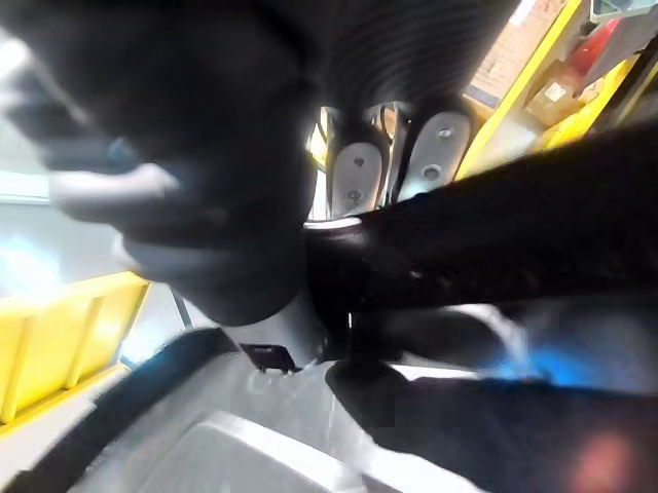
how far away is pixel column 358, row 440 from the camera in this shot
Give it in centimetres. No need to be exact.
14 centimetres

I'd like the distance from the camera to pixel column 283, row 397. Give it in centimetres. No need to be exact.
16 centimetres

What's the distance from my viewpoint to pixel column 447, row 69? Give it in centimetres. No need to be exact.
6 centimetres

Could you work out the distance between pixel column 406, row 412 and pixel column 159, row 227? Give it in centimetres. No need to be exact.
7 centimetres

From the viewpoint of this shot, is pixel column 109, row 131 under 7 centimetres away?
Yes

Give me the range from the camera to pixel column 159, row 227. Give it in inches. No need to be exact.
2 inches

